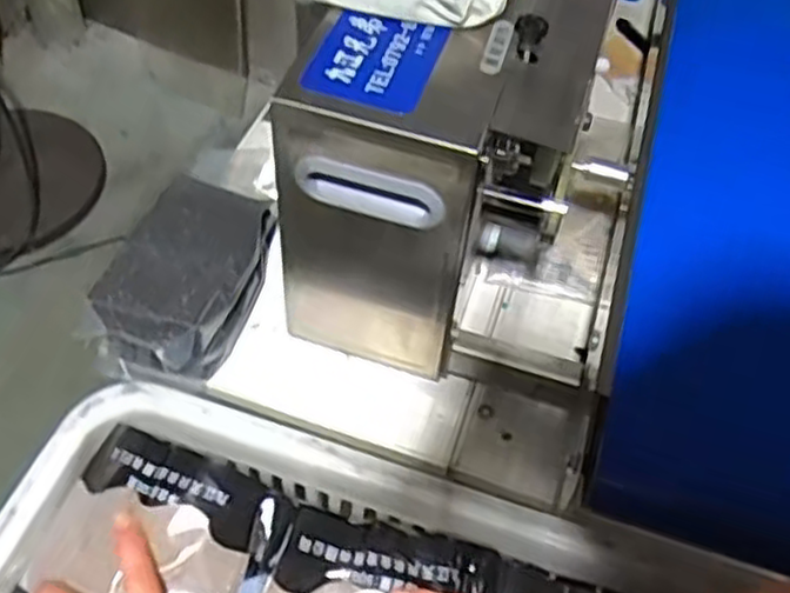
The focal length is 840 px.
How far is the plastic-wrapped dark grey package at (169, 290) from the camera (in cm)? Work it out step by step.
Edge pixels: (228, 189), (131, 375)
Actual size ≈ 17.1 cm
Size in pixels = √((228 - 131)² + (375 - 189)²) = 210 px
Distance = focal length · actual size / size in pixels = 840 · 17.1 / 210 = 68.4 cm
